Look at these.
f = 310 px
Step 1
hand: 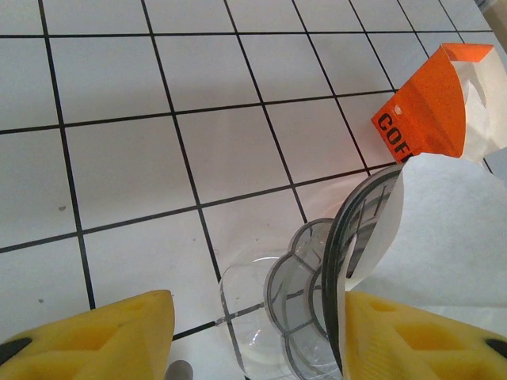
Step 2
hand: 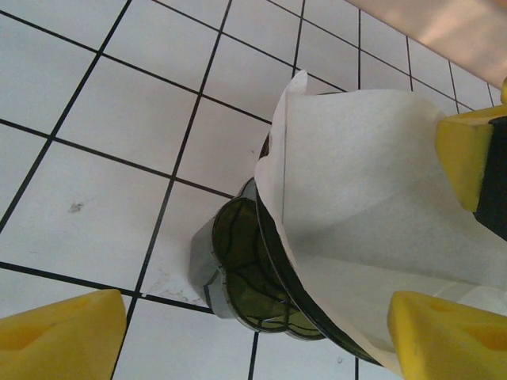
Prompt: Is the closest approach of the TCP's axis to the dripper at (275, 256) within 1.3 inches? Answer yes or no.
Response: Yes.

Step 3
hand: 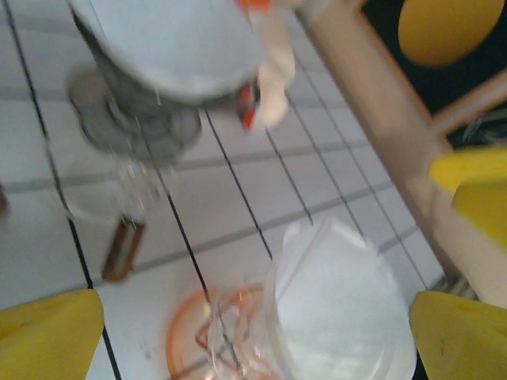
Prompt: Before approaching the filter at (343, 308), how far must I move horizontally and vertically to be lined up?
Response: Right: 2 inches, down: 3 inches.

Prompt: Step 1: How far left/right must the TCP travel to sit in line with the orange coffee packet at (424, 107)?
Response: Right: 7 inches.

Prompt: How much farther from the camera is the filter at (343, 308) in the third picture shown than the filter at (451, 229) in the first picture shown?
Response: 3 inches.

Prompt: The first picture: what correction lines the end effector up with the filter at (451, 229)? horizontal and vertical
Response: Right: 3 inches, up: 0 inches.

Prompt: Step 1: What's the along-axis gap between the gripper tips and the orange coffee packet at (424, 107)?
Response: Approximately 10 inches.

